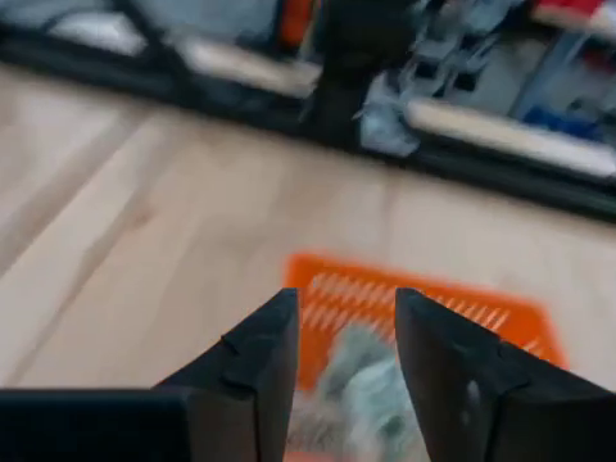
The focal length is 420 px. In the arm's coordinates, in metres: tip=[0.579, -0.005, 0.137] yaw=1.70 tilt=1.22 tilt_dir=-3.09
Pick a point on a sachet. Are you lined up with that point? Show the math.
Sachet: at (357, 376)
Where the gripper would land if lowered vertically: below the image
Gap right in the image ≈ 0.038 m
Gap up in the image ≈ 0.045 m
Image right, in the arm's axes = (cos(yaw), sin(yaw)) = (cos(1.70), sin(1.70)) = (-0.129, 0.992)
Image up, in the arm's axes = (-sin(yaw), cos(yaw)) = (-0.992, -0.129)
Move = gap right × image right + gap up × image up = 0.038 × (-0.129, 0.992) + 0.045 × (-0.992, -0.129) = (-0.050, 0.032) m
New position = tip + move = (0.579, -0.005) + (-0.050, 0.032) = (0.529, 0.027) m
Distance to move = √((-0.050)² + 0.032²) = 0.059 m
Lined up (within 0.02 m)? 0.059 ≥ 0.02, so no
